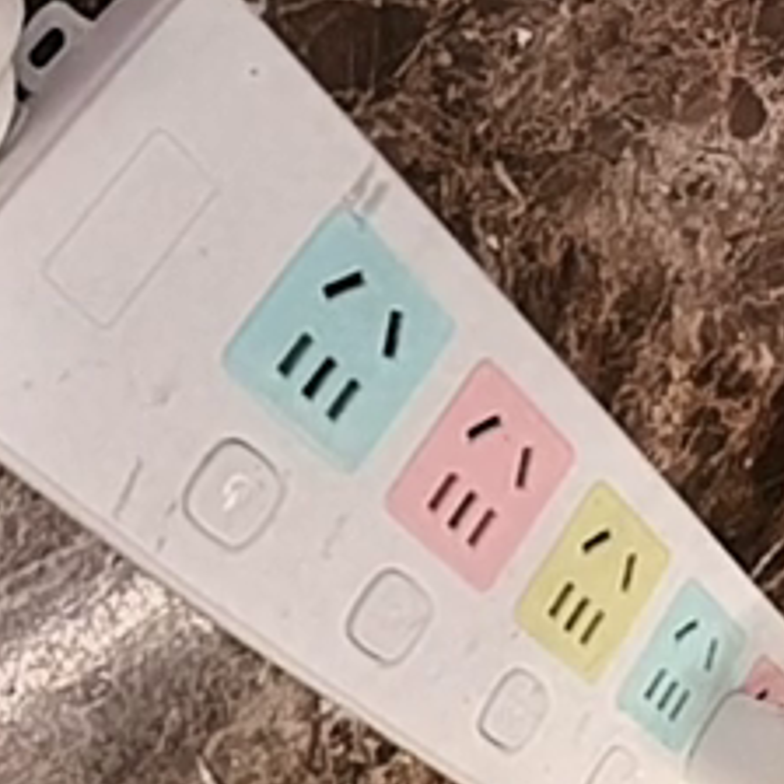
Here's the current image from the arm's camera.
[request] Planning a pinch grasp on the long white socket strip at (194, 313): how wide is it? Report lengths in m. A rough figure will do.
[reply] ~0.08 metres
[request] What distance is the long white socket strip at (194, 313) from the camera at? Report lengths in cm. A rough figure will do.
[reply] ~18 centimetres
